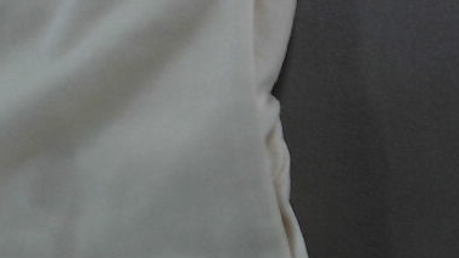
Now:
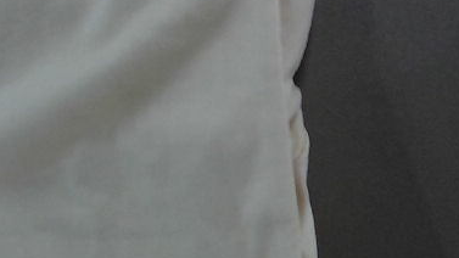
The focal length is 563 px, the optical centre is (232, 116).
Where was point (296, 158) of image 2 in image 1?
[275, 180]
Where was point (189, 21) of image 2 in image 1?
[161, 30]
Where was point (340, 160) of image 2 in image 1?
[323, 182]
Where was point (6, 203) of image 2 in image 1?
out of view
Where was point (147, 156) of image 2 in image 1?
[114, 176]
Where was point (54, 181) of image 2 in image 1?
[11, 203]
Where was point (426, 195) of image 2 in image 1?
[417, 222]
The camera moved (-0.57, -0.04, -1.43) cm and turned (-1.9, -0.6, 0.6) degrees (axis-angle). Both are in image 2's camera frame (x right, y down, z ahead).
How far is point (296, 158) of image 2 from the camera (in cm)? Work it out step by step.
Same point in image 1: (275, 180)
Lens distortion: small
Corrected for the turn = (275, 180) rotated by (1.9, 0.6, -0.6) degrees = (281, 161)
Disparity in x = 281 - 296 = -15 px
Pixels from centre = 281 - 232 = 49 px
Depth = (focal length × move right - pixels from centre × move ahead) / disparity = (563 × (-0.57) - 49 × (-1.43)) / (-15) = (-320.91 - (-70.07)) / (-15) = -250.84 / (-15) = 16.7 cm
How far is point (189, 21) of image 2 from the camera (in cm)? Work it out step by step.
Same point in image 1: (161, 30)
Lens distortion: small
Corrected for the turn = (161, 30) rotated by (1.9, 0.6, -0.6) degrees = (166, 12)
Disparity in x = 166 - 189 = -23 px
Pixels from centre = 166 - 232 = -66 px
Depth = (focal length × move right - pixels from centre × move ahead) / disparity = (563 × (-0.57) - (-66) × (-1.43)) / (-23) = (-320.91 - 94.38) / (-23) = -415.29 / (-23) = 18.1 cm
